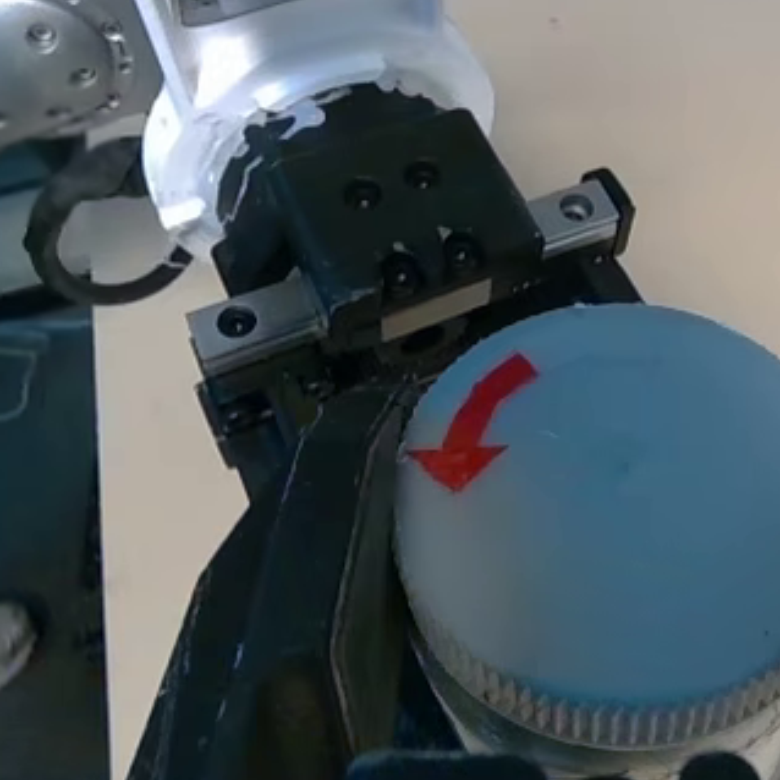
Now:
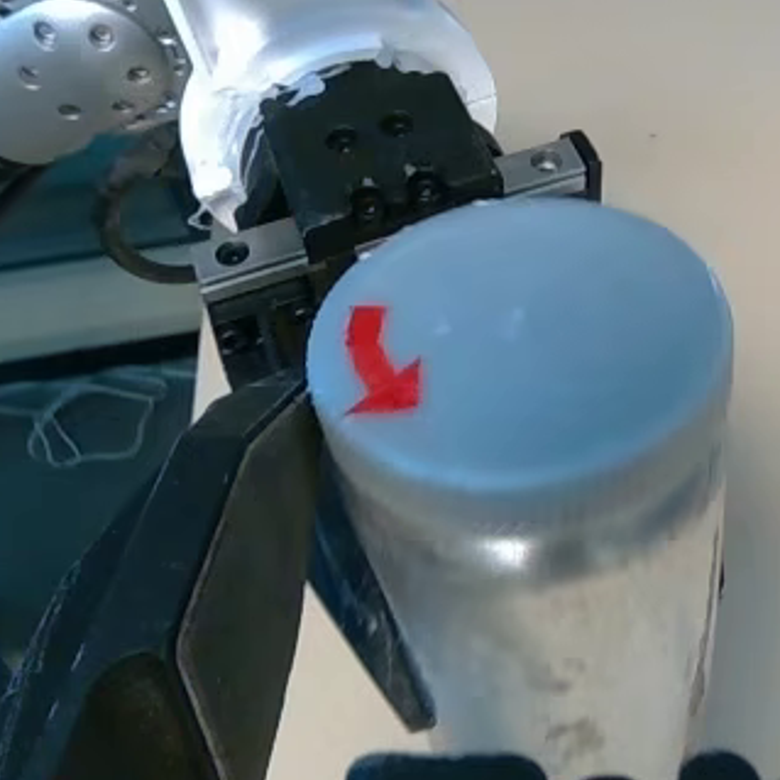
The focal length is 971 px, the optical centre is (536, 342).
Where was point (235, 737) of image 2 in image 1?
on the gripper
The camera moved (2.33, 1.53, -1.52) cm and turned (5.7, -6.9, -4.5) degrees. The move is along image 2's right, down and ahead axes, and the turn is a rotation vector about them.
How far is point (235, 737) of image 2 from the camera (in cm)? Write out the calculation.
In image 1: it moves with the camera, so can't triangulate
Depth by eye ≈ 8.5 cm
